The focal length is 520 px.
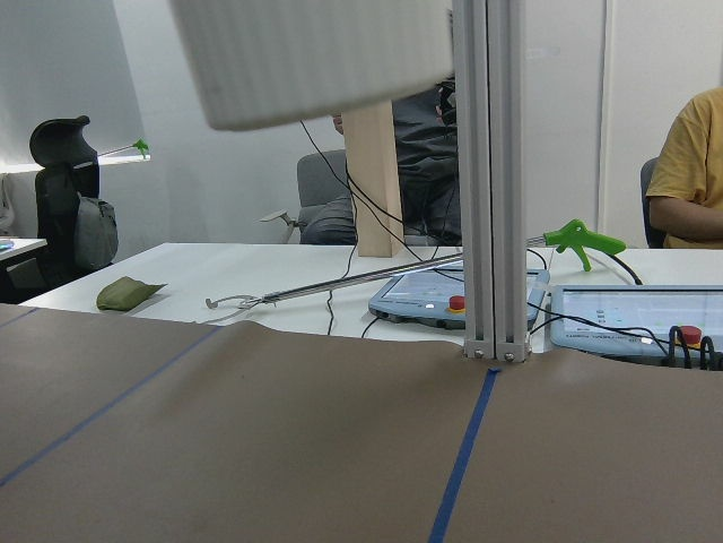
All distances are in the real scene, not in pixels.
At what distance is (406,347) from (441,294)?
1.106 feet

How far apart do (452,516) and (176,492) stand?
0.755 ft

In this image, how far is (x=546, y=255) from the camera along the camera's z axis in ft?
3.800

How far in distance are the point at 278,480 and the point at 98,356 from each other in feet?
1.298

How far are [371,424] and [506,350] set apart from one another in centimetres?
17.2

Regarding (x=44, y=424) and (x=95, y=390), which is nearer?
(x=44, y=424)

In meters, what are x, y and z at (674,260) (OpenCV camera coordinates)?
(0.624, -0.018, 1.043)

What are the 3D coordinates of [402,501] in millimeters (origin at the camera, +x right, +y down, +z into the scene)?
(31, 179, 403)

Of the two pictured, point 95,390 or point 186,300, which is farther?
point 186,300

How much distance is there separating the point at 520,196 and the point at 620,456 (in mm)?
244

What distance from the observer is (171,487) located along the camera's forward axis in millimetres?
448

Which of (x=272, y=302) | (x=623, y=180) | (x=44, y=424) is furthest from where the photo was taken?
(x=623, y=180)

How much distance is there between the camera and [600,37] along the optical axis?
6.758ft

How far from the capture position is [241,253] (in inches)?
57.76

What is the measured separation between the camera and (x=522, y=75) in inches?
18.40

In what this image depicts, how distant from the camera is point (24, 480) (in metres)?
0.479

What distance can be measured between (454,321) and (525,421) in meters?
0.392

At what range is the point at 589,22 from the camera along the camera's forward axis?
6.737ft

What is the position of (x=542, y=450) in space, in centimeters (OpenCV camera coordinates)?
(15.1, 15.2, 43.8)

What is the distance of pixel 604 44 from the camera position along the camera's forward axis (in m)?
2.061

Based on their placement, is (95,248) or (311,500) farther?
(95,248)

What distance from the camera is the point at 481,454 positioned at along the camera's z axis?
0.444 meters

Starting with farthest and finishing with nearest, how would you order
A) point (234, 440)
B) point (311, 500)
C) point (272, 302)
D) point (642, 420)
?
1. point (272, 302)
2. point (234, 440)
3. point (642, 420)
4. point (311, 500)
